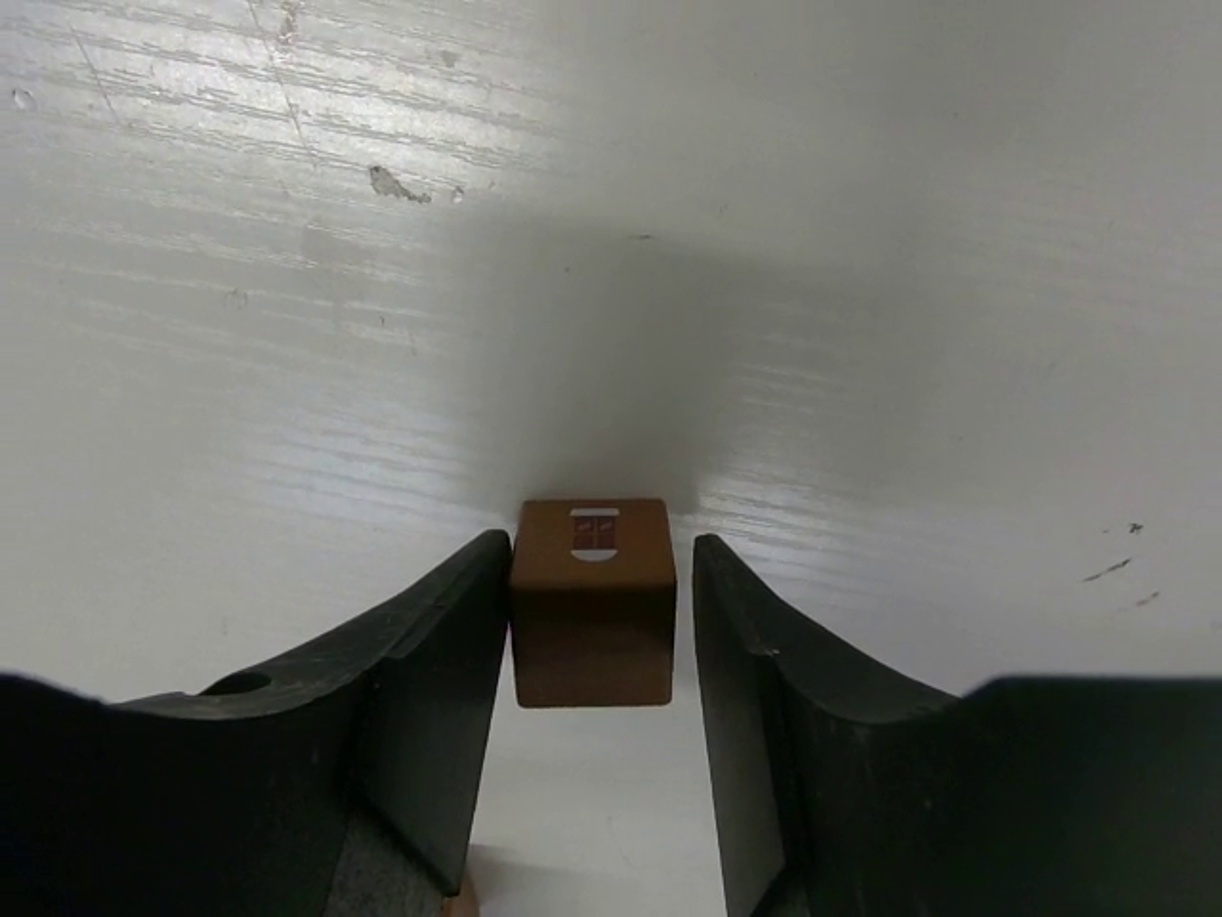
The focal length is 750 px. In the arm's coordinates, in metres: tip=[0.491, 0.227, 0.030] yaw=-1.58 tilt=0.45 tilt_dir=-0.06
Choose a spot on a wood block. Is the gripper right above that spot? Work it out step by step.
Wood block: at (592, 581)
Spot straight below the gripper: (598, 549)
Gap right in the image ≈ 0.000 m
Gap up in the image ≈ 0.005 m, after correcting for the viewing angle (in raw pixels, the point is below the landing spot)
Image right, in the arm's axes = (cos(yaw), sin(yaw)) = (cos(-1.58), sin(-1.58)) = (-0.009, -1.000)
Image up, in the arm's axes = (-sin(yaw), cos(yaw)) = (1.000, -0.009)
Move = gap right × image right + gap up × image up = 0.000 × (-0.009, -1.000) + 0.005 × (1.000, -0.009) = (0.005, 0.000) m
Target = tip + move = (0.491, 0.227) + (0.005, 0.000) = (0.496, 0.227) m
Length of the move = √(0.005² + 0.000²) = 0.005 m
Lined up (within 0.02 m)? 0.005 < 0.02, so yes
